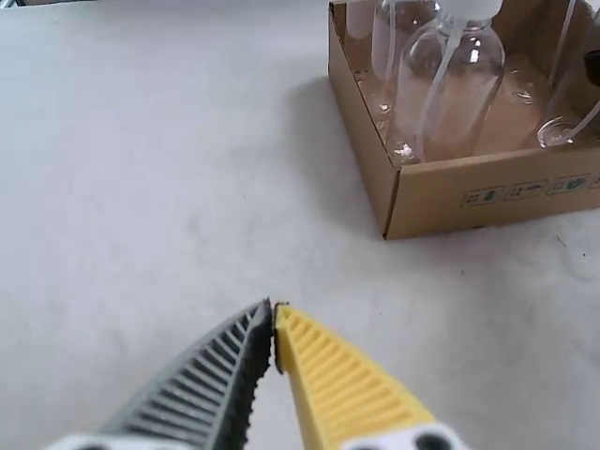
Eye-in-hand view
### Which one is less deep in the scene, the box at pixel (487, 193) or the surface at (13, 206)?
the box at pixel (487, 193)

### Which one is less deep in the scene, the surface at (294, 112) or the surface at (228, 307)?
the surface at (228, 307)

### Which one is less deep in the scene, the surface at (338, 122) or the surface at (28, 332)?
the surface at (28, 332)

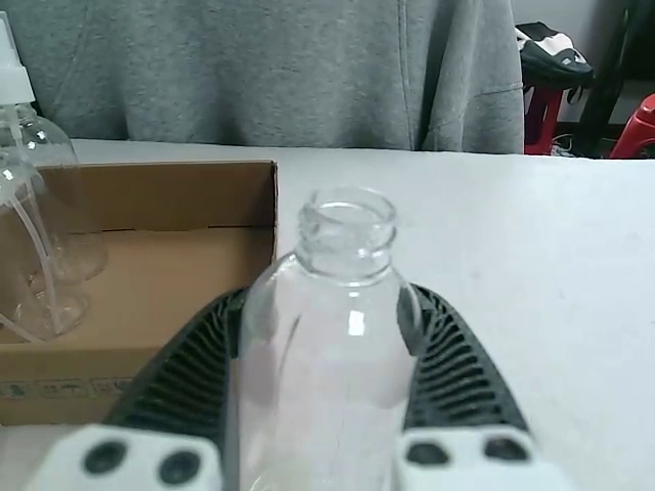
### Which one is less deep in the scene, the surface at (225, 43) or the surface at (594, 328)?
the surface at (594, 328)

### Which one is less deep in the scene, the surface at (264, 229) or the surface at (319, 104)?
the surface at (264, 229)

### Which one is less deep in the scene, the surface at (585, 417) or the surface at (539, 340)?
the surface at (585, 417)

